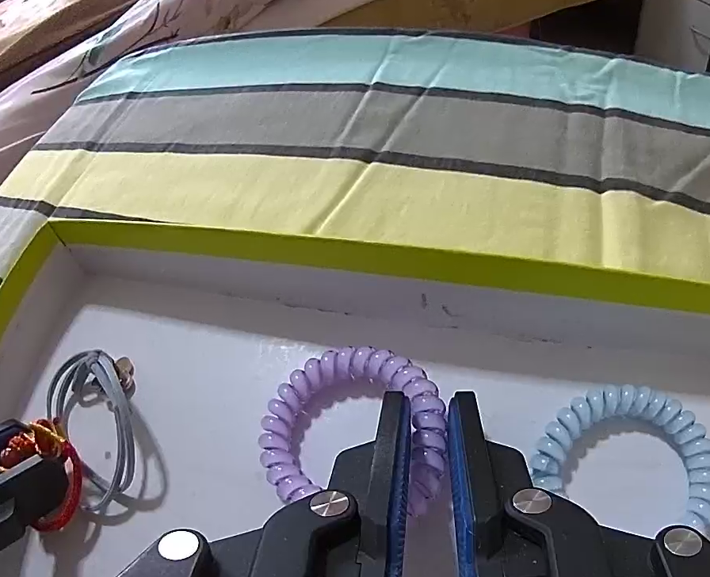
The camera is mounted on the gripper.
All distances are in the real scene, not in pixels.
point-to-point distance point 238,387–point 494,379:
7.8 cm
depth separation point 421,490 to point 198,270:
4.8 cm
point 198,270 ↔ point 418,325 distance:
7.8 cm
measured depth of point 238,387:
14.8 cm
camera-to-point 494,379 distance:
13.3 cm
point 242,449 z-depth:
13.6 cm
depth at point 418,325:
14.6 cm
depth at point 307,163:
20.7 cm
